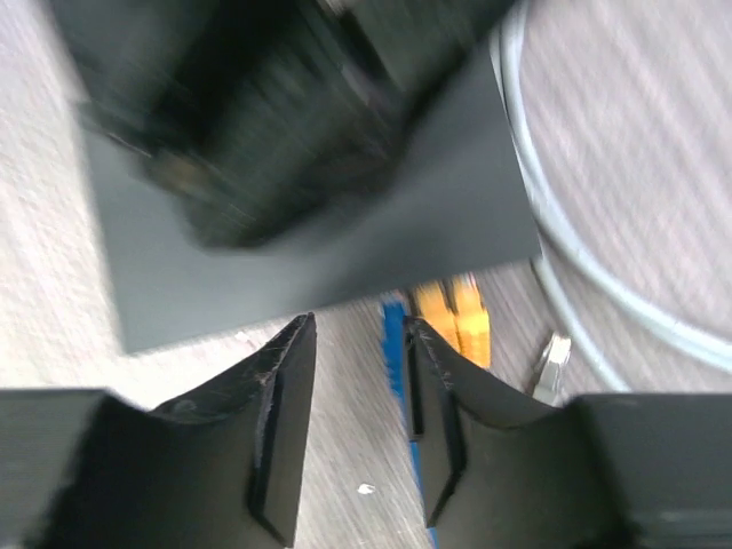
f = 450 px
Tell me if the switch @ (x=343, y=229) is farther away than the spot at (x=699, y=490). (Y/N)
Y
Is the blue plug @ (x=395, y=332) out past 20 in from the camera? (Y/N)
N
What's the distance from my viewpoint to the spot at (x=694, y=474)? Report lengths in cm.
3.1 cm
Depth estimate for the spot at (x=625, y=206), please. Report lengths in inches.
7.4 in
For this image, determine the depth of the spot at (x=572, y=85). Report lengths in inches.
7.5 in
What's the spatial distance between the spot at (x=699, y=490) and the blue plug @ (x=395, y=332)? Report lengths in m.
0.143 m
